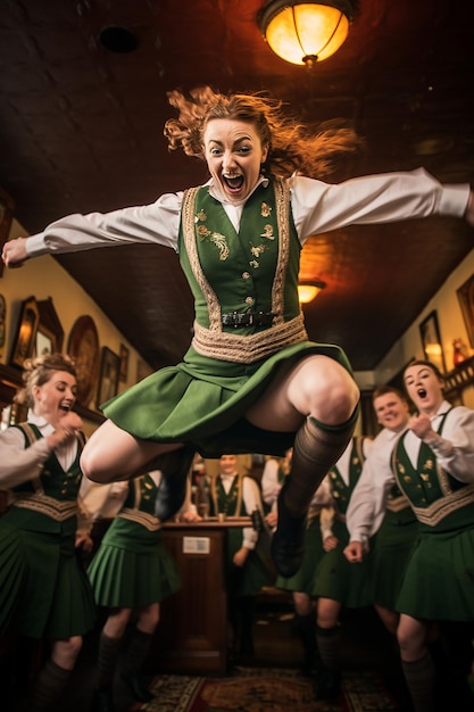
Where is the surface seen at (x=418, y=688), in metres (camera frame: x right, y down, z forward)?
(0.78, 1.42, 2.36)

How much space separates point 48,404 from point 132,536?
1.11 meters

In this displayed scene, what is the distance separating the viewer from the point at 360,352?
19.4 feet

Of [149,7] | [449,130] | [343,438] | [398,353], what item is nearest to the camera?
[343,438]

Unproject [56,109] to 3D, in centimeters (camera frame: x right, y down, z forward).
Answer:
(-88, -120, 268)

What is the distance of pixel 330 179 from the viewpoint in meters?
3.07

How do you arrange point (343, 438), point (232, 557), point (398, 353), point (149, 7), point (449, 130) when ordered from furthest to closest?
point (398, 353) → point (232, 557) → point (449, 130) → point (149, 7) → point (343, 438)

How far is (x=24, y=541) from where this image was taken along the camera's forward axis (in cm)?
235

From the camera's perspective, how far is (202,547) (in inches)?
146

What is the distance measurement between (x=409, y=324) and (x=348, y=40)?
3.55m

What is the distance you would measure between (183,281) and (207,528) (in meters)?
1.82

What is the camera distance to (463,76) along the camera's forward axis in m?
2.47

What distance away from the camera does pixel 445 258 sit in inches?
165

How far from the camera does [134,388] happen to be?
1.14 m

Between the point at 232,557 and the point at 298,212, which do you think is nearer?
the point at 298,212

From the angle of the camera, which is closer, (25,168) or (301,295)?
(25,168)

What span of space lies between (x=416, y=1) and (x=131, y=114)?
1355 mm

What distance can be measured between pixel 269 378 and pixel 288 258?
0.90 ft

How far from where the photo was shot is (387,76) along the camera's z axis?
248 centimetres

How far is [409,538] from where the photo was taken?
3.14m

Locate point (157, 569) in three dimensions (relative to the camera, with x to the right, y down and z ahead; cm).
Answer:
(-47, 125, 323)

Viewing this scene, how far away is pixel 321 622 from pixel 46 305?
2725 millimetres

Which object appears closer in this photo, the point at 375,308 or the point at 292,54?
the point at 292,54
